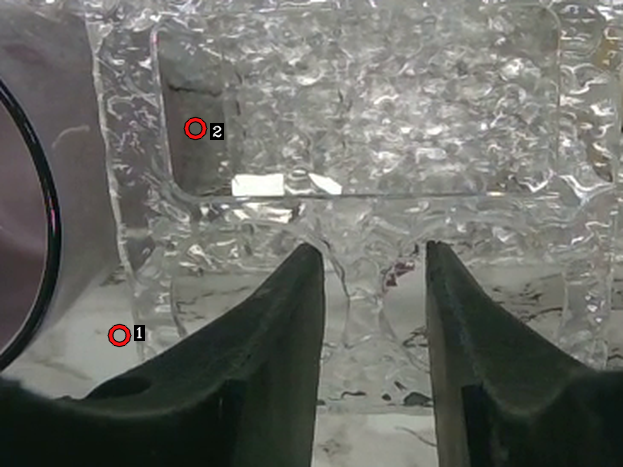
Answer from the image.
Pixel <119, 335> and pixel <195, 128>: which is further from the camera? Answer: Farther: pixel <119, 335>
